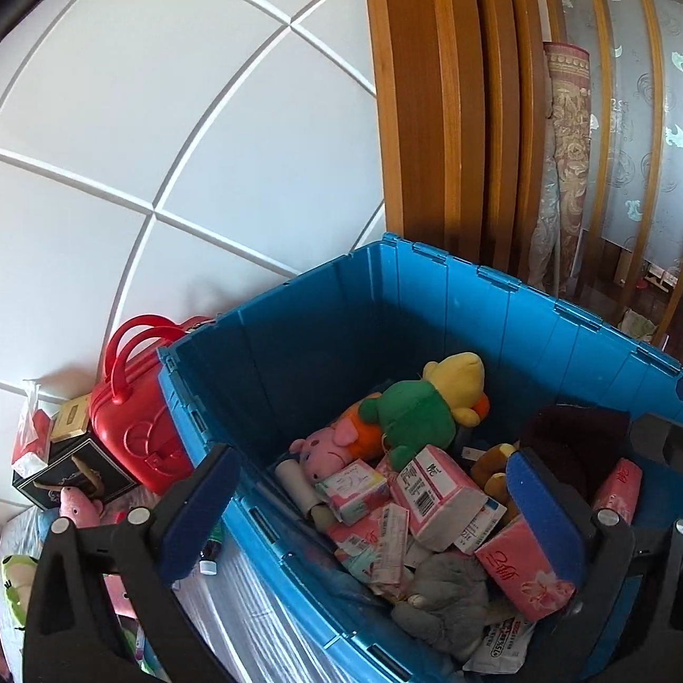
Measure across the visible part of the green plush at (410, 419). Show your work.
Real size ≈ 9.9 cm
Edges: (384, 434), (445, 402)
Apparent size = √((445 − 384)² + (434 − 402)²) = 69 px
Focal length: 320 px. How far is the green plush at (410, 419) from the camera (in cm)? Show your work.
Depth = focal length × real size ÷ apparent size = 320 × 9.9 ÷ 69 = 45.9 cm
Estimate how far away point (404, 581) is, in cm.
29.2
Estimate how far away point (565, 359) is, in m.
0.360
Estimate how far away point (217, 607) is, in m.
0.345
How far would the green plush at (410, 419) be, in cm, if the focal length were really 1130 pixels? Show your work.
Depth = focal length × real size ÷ apparent size = 1130 × 9.9 ÷ 69 = 162.1 cm
